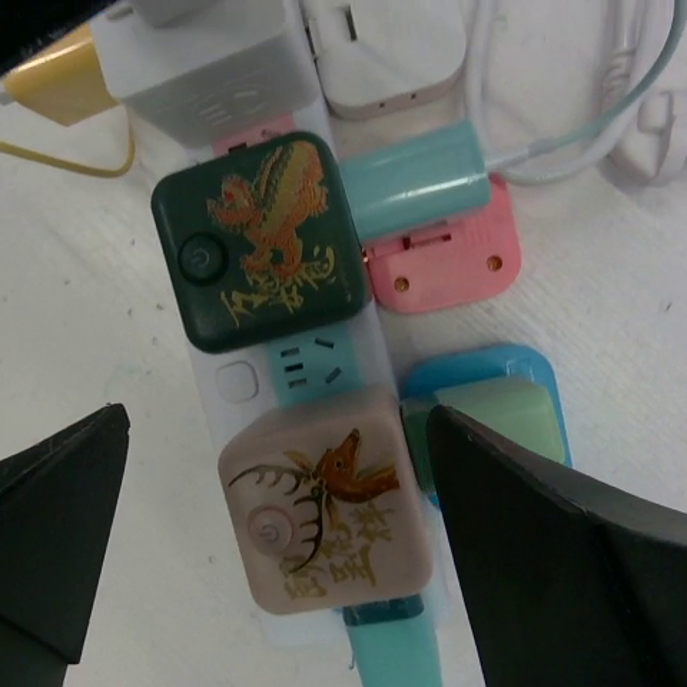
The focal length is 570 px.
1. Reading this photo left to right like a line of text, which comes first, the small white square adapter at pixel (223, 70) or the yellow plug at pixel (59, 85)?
The yellow plug.
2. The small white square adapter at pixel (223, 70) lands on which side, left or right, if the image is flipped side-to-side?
Right.
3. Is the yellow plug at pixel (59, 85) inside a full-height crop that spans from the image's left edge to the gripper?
Yes.
